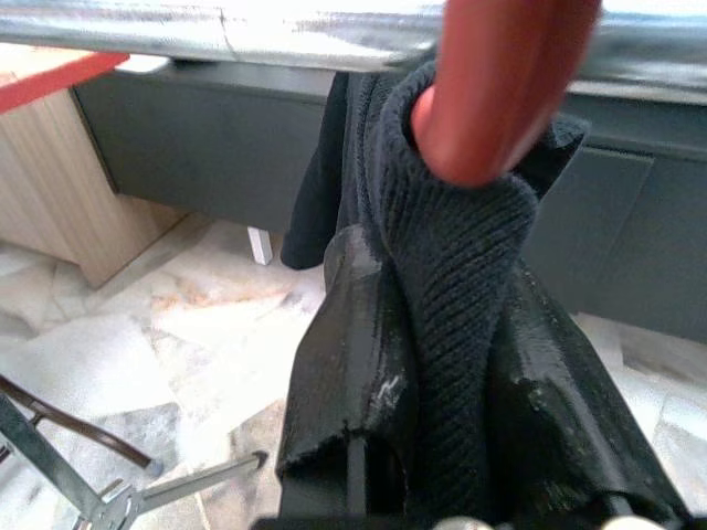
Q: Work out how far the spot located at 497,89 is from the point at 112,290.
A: 129.7 cm
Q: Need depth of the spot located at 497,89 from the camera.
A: 6.5 cm
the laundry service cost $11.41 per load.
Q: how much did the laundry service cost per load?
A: it cost $11.41 per load.
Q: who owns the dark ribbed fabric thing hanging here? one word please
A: unknown
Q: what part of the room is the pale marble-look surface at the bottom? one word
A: floor
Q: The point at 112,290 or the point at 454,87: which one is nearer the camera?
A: the point at 454,87
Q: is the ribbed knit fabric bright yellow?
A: no, it's dark, nearly black
